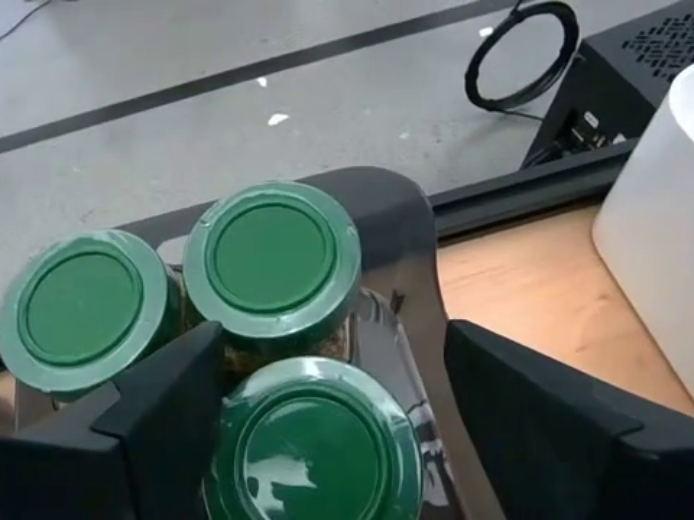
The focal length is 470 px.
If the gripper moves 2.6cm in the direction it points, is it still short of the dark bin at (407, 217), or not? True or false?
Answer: true
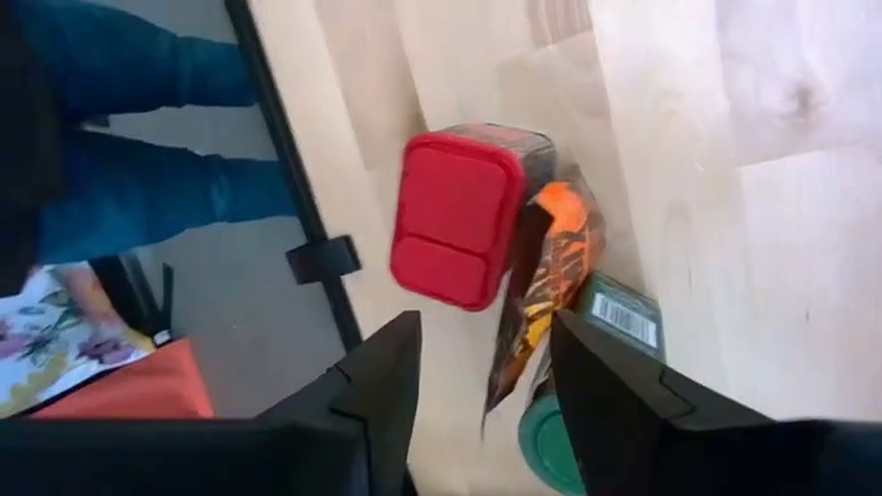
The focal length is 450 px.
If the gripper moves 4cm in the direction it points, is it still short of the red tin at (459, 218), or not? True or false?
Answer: true
